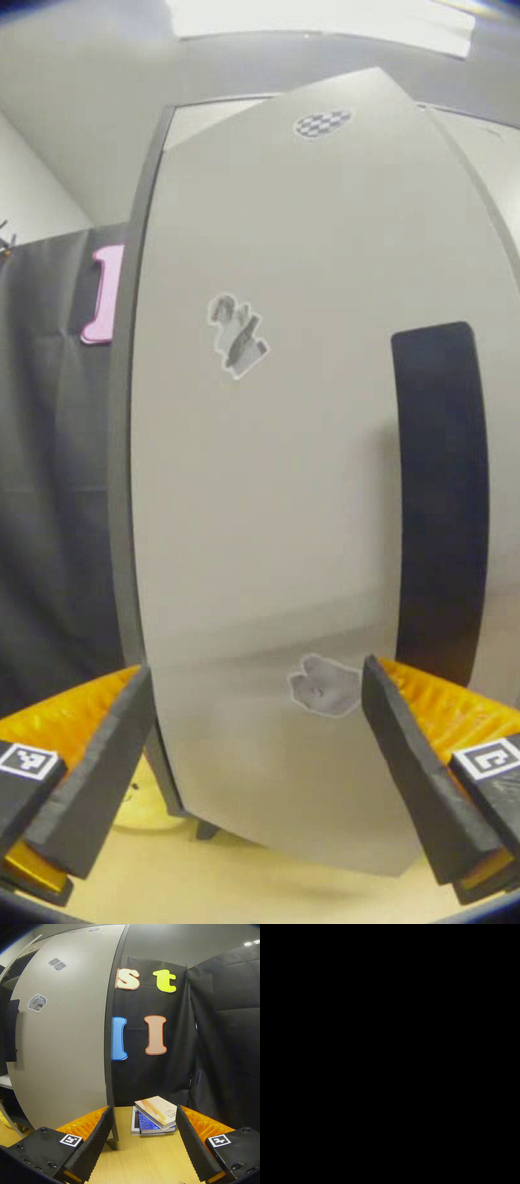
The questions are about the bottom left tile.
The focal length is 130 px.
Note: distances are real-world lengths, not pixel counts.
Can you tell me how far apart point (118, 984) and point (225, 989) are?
0.74 metres

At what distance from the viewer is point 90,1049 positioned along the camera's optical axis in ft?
0.93

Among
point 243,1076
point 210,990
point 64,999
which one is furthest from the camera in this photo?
point 210,990

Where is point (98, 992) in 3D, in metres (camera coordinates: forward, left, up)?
(0.268, 0.080, 0.164)

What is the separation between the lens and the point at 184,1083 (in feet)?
3.04

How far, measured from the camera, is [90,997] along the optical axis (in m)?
0.26

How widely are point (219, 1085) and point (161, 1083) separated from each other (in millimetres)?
429

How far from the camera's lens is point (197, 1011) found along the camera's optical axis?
2.735 feet

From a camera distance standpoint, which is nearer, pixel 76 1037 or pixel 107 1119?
pixel 107 1119

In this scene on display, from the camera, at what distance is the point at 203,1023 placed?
30.86 inches

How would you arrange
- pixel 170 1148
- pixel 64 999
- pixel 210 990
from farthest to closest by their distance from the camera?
pixel 210 990, pixel 170 1148, pixel 64 999

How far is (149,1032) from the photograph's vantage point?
2.876 ft

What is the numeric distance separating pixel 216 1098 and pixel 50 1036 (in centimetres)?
92.0

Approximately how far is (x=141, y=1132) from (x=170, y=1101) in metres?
0.53

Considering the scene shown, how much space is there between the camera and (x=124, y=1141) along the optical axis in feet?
1.43

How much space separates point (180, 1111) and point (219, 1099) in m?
0.77

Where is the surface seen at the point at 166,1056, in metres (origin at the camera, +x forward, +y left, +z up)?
(0.908, -0.264, -0.022)

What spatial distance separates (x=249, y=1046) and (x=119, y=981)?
96.3cm

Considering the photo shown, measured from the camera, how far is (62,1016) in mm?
239

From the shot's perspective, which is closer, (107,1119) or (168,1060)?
(107,1119)

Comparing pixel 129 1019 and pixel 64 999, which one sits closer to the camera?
pixel 64 999

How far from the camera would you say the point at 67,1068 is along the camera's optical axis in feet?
0.87

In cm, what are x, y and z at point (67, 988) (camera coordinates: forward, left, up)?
(23.0, 14.6, 16.5)
